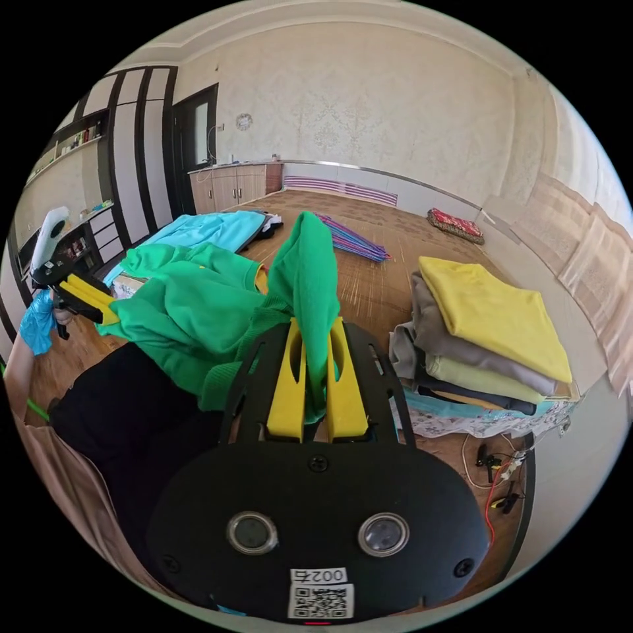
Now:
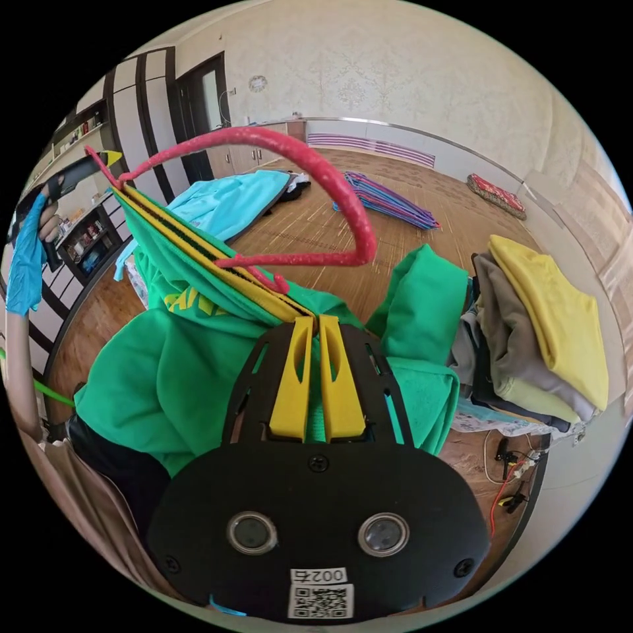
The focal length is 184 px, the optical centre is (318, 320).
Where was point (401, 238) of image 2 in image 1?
[356, 269]
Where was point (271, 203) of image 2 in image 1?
[249, 240]
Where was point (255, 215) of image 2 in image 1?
[234, 250]
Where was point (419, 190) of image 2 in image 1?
[378, 228]
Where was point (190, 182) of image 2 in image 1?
[173, 215]
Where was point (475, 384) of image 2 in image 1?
[415, 375]
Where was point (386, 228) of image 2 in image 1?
[344, 262]
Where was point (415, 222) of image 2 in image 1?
[369, 256]
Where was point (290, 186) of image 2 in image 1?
[265, 226]
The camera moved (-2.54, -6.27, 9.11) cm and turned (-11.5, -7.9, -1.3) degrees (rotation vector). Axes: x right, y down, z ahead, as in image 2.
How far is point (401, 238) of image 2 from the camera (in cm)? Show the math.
In image 1: (356, 269)
Lens distortion: too large to triangulate
Depth by eye ≈ 55.5 cm
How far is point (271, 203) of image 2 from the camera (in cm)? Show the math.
In image 1: (249, 240)
Lens distortion: too large to triangulate
Depth by eye ≈ 61.7 cm
